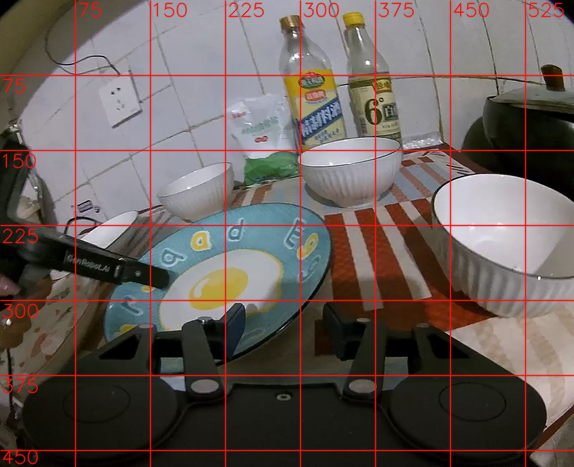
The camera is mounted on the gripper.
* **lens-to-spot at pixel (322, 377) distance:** 13.3 centimetres
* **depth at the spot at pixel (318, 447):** 4.0 centimetres
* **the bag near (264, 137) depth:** 40.6 centimetres
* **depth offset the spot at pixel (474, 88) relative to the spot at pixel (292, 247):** 10.2 centimetres
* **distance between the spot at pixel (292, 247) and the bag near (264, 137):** 25.4 centimetres
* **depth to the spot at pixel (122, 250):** 36.1 centimetres
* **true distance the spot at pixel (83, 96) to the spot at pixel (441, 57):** 71.7 centimetres
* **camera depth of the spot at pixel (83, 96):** 38.6 centimetres
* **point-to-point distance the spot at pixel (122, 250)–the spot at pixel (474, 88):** 67.6 centimetres
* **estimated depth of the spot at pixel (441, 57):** 31.5 centimetres
